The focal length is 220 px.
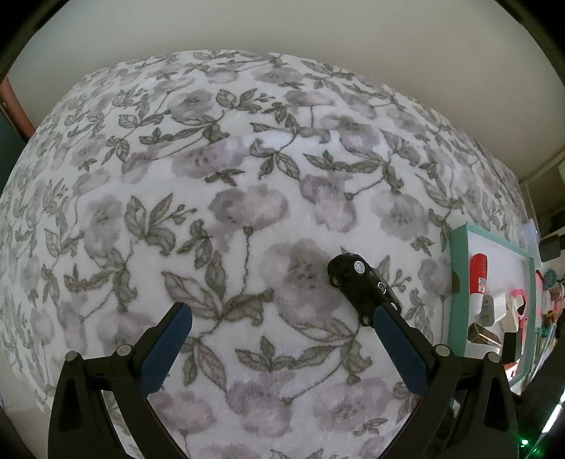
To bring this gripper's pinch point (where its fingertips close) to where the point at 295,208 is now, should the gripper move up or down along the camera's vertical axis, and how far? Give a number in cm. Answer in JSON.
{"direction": "up", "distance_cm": 6.5}

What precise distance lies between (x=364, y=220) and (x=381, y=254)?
36mm

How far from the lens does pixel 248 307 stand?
6.43 inches

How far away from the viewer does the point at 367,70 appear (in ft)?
0.940

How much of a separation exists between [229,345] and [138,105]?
33.8 centimetres

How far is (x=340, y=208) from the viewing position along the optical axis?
19.7cm

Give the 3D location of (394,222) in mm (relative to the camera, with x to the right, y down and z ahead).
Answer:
(116, -21, 201)

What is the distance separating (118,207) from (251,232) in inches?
5.59

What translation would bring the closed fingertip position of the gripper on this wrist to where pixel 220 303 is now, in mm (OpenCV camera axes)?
(-48, 13, 31)

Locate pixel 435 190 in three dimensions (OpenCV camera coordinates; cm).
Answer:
(19.6, -6.6, 22.1)

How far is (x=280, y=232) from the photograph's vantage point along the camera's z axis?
0.184 meters

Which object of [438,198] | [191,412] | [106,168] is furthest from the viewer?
[438,198]

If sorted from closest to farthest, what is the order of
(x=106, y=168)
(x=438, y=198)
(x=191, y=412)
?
(x=191, y=412) < (x=106, y=168) < (x=438, y=198)

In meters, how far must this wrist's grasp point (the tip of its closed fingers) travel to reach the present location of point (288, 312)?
0.041

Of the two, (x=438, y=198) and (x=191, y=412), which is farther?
(x=438, y=198)

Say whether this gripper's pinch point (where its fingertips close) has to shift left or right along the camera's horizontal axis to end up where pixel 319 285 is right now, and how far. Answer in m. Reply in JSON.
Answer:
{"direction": "right", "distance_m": 0.031}

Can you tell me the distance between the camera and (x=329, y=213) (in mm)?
194

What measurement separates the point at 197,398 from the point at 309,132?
0.276 m

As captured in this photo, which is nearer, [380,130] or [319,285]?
[319,285]

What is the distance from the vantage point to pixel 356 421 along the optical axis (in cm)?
14.0

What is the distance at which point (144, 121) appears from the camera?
0.689 feet

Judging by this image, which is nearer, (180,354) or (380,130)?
(180,354)

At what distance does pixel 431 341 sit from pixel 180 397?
24.4cm

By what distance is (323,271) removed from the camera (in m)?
0.178

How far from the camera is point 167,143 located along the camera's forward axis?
201mm

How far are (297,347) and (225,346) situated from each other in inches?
2.24

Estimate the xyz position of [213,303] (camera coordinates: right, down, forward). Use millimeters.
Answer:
(-54, 48, 161)
